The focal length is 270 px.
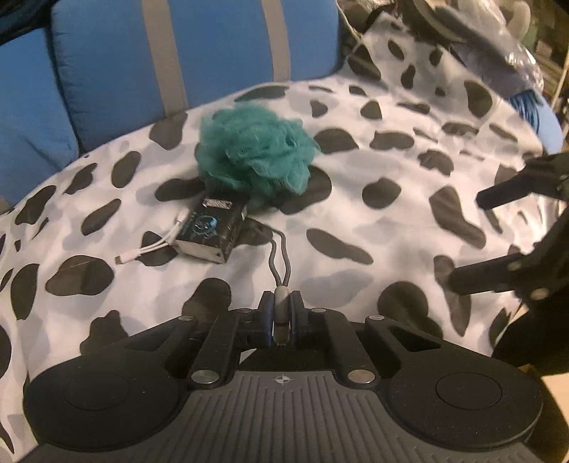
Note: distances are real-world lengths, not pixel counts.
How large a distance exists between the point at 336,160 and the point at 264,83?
0.267m

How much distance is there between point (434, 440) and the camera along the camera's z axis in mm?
35

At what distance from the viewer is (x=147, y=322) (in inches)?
7.84

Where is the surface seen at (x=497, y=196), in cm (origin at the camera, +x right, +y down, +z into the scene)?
(18.5, -3.6, 16.9)

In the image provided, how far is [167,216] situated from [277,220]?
0.414ft

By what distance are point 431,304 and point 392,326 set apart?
15.3cm

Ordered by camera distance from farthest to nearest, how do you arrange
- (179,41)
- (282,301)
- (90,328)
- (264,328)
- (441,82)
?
(441,82), (179,41), (90,328), (282,301), (264,328)

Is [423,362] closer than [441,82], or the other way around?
[423,362]

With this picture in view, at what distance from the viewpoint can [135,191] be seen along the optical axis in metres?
0.306

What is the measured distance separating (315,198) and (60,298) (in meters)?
0.300

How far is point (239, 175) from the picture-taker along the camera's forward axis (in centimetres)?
24.6

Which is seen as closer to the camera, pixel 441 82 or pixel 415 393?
pixel 415 393

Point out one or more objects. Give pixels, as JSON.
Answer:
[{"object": "thin white cable", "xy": [148, 249]}]

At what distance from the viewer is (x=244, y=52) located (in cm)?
39.6

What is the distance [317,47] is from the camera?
0.459 m

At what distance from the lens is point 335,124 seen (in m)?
0.374

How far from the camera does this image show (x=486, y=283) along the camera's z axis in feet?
0.369

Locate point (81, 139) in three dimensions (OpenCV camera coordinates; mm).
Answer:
(-356, -173, 344)
